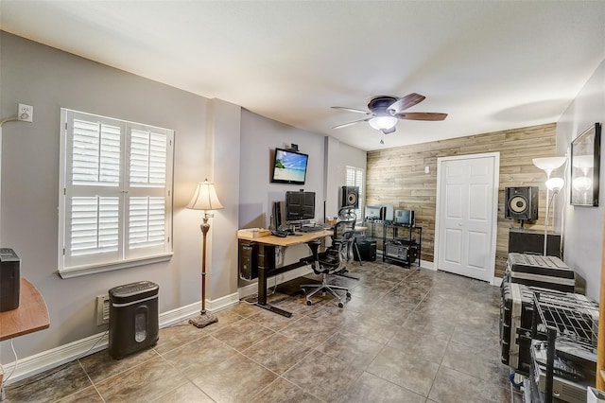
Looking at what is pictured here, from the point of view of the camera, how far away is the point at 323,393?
178 cm

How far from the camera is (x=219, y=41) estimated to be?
6.10 feet

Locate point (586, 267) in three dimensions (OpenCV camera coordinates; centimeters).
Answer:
(236, 55, 207)

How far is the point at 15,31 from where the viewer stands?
1.80 m

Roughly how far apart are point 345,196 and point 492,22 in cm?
385

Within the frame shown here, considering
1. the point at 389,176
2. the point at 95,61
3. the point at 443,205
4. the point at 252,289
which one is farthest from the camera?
the point at 389,176

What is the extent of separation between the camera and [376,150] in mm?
5902

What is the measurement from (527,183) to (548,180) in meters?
1.26

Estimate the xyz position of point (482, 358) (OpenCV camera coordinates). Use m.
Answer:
(1.61, 1.40, 2.22)

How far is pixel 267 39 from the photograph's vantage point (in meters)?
1.82

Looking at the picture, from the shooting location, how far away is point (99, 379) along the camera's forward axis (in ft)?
6.15

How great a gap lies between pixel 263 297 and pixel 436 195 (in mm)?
3815

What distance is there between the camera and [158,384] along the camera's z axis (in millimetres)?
1841

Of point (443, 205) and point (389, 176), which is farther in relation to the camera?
point (389, 176)

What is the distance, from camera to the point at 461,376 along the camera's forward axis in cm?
199

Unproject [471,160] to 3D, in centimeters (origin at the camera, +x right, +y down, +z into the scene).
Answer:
(302, -74, 446)

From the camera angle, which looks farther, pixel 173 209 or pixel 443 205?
pixel 443 205

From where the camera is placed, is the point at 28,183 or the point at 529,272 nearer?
the point at 28,183

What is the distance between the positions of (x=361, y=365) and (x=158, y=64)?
3.16 metres

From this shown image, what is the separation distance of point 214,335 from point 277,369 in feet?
2.80

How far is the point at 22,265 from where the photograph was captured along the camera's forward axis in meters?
1.88

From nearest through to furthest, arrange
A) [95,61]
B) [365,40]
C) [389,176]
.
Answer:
[365,40] < [95,61] < [389,176]

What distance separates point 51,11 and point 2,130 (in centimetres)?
92
